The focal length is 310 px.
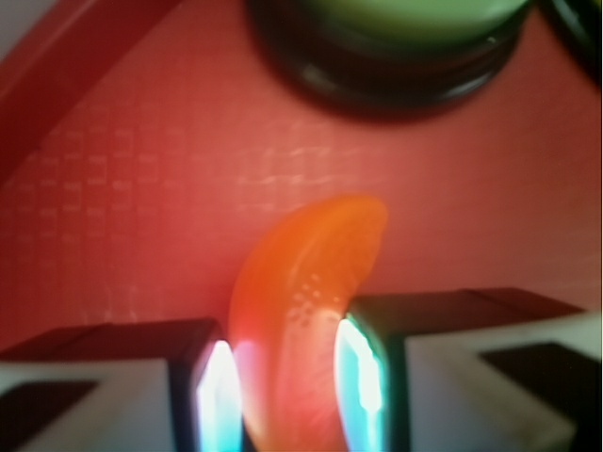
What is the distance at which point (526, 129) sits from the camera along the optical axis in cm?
9.4

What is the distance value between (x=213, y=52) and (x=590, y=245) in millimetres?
137

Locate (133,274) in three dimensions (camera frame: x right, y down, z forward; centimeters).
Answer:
(-4.6, 1.3, 9.2)

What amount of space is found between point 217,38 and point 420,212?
3.23 inches

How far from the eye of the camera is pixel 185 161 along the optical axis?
9.2 centimetres

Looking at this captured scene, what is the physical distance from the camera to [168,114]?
9.2 cm

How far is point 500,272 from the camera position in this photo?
0.09 m

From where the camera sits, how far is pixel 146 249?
92 millimetres

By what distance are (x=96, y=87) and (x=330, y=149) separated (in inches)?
2.95

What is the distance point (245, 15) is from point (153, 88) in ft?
0.12

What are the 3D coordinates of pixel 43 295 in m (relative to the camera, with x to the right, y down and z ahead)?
(-0.075, 0.020, 0.091)

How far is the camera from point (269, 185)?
9.2cm

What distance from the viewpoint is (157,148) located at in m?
0.09

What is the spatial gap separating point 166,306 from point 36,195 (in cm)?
5.4

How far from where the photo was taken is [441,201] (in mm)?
93

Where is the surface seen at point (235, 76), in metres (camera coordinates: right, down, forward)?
(-0.016, -0.047, 0.093)

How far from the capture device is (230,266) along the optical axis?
92mm

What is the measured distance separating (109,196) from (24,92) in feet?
0.12
